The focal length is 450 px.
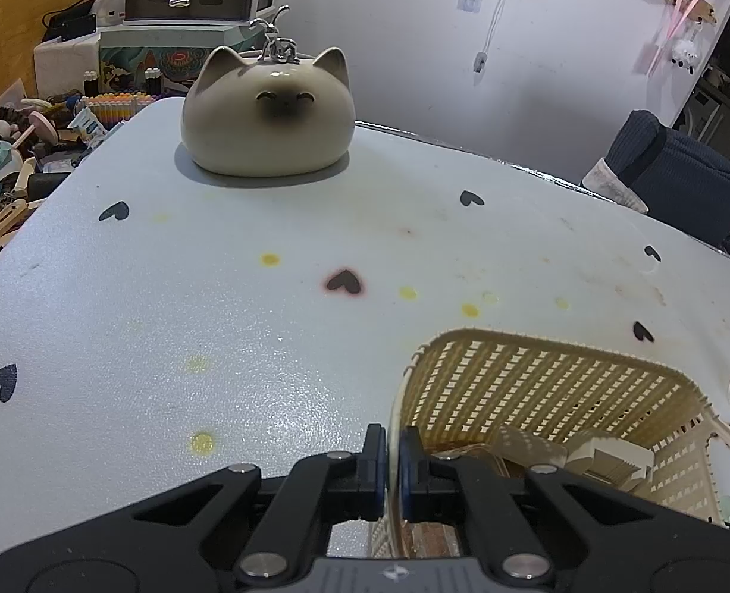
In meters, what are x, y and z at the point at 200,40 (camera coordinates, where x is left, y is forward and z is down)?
(0.346, 0.767, -0.535)

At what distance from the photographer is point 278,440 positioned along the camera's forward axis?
0.25 meters

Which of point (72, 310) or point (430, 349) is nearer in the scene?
point (430, 349)

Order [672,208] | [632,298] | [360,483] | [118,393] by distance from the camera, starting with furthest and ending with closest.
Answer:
[672,208], [632,298], [118,393], [360,483]

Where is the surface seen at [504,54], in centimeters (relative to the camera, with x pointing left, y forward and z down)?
(-34.9, 99.0, -63.8)

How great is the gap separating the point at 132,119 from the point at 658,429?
2.020 ft

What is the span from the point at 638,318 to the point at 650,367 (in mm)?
217

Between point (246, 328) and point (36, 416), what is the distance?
159 millimetres

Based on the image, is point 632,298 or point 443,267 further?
point 632,298

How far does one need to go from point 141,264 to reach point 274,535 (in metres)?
0.31

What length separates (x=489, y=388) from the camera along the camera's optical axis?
21.4 centimetres

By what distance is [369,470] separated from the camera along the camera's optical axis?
4.00 inches

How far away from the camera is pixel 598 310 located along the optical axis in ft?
1.25

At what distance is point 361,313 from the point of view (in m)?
0.33

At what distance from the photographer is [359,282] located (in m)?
0.35

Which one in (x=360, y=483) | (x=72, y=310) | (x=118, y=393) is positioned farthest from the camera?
(x=72, y=310)

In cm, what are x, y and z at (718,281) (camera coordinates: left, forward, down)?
(-50.6, 49.0, -3.4)

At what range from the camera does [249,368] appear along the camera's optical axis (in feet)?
0.90

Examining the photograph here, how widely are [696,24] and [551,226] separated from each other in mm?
955

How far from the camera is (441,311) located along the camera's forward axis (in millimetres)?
342

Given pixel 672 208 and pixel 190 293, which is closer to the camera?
pixel 190 293

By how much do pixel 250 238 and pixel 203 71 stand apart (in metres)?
0.17

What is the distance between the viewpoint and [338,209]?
404 millimetres
